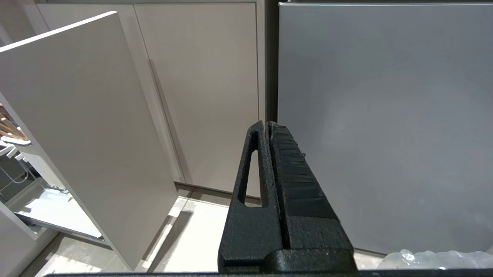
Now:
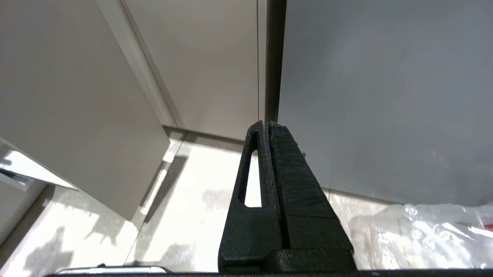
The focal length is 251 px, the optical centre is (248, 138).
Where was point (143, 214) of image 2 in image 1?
[145, 267]
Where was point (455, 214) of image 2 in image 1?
[451, 259]
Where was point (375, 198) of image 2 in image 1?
[375, 252]
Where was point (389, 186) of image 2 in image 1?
[384, 233]
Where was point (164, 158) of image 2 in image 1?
[170, 213]
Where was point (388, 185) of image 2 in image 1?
[383, 232]
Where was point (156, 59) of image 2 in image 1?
[175, 120]
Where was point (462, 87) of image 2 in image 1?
[418, 132]
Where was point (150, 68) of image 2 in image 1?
[169, 128]
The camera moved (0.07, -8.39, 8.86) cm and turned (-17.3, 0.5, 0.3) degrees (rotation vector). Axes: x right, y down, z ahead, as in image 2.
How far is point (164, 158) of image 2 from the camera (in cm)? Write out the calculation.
In image 1: (170, 213)
Lens distortion: small
Without the rotation = (170, 213) rotated by (17.3, -0.5, -0.3) degrees = (171, 136)
Shift in y = 136 - 158 = -22 px
Pixels from centre = 136 - 138 = -2 px
Depth = (focal length · move down - pixels from centre · move ahead) / shift = (251 · (-8.39) - (-2) · 8.86) / (-22) = (-2105.89 - (-17.72)) / (-22) = -2088.17 / (-22) = 94.9 cm
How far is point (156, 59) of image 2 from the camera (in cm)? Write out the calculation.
In image 1: (175, 120)
Lens distortion: small
Without the rotation = (175, 120) rotated by (17.3, -0.5, -0.3) degrees = (167, 40)
Shift in y = 40 - 59 = -19 px
Pixels from centre = 40 - 138 = -98 px
Depth = (focal length · move down - pixels from centre · move ahead) / shift = (251 · (-8.39) - (-98) · 8.86) / (-19) = (-2105.89 - (-868.28)) / (-19) = -1237.61 / (-19) = 65.1 cm
